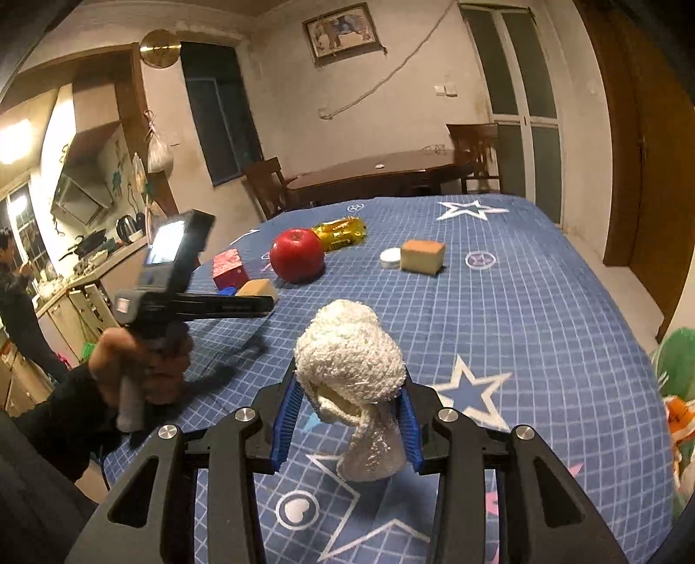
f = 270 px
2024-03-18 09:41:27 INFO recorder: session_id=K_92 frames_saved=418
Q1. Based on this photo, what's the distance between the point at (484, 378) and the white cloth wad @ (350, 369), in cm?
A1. 11.3

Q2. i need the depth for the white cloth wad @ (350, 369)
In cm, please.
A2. 8.9

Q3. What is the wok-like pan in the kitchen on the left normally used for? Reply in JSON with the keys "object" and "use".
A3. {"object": "pan", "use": "cooking food"}

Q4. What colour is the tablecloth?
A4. The tablecloth is blue with a pattern of white lines and stars.

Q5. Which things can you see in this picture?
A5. In view are a white cloth held between two black gripper jaws, a red apple, a red packet, a shiny gold wrapper, sponge-like blocks, a round white object, a hand holding a device with a screen, a blue tablecloth, a wooden table with chairs, a framed picture and a person in a kitchen.

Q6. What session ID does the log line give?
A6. The session ID in the log line is K_92.

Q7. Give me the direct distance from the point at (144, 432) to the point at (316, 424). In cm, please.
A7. 16.7

